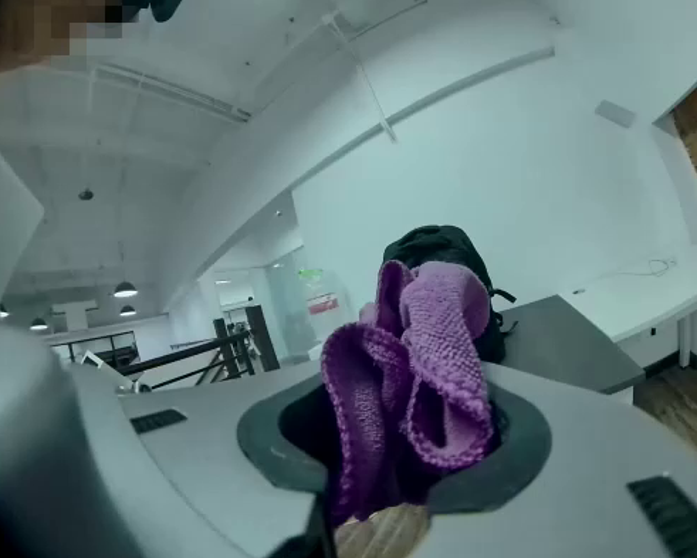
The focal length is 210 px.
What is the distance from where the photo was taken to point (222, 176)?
2593 millimetres

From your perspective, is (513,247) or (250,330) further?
(250,330)

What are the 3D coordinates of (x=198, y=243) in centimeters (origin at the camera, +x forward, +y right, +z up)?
(324.8, -247.0, 50.4)

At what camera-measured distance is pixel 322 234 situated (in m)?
1.684

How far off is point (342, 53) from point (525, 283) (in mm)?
2346

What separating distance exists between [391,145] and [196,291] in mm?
4461

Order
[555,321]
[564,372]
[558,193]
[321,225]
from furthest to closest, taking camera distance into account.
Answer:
[321,225]
[558,193]
[555,321]
[564,372]

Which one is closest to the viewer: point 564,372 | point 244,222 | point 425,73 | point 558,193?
point 564,372

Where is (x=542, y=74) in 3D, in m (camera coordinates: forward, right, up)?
(0.570, 1.075, 1.185)

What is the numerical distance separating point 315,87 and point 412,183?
4.586ft

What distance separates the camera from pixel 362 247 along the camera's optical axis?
1.478m

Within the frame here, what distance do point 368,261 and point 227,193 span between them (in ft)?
7.159

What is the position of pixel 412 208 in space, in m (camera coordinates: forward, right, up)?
(1.222, 0.385, 0.436)

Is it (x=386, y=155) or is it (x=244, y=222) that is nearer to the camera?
(x=386, y=155)

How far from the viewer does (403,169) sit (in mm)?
1216

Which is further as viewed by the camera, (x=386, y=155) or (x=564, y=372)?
(x=386, y=155)

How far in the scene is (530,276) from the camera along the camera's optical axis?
88.0cm

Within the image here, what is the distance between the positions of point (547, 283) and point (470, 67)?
1.390m

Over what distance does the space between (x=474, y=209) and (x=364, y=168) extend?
2.681ft

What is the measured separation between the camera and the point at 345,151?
1.451 m

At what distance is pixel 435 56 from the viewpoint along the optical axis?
890mm

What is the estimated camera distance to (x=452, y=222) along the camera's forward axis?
1.092m

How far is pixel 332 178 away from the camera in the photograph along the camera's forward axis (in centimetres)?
156.0
